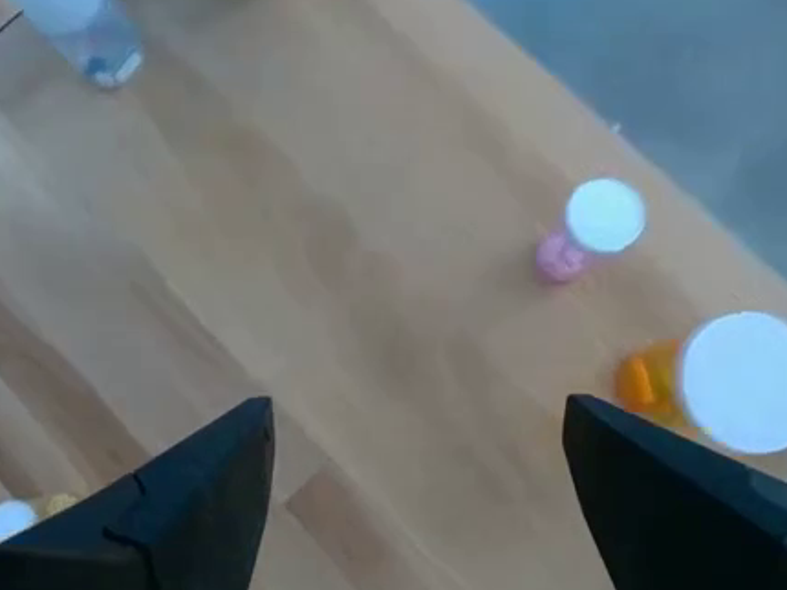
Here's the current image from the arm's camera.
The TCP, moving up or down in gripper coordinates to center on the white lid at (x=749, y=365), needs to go 0.026 metres down.
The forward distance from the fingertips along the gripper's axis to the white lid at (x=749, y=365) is 0.078 metres.
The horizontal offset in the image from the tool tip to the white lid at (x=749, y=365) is 0.111 metres right.
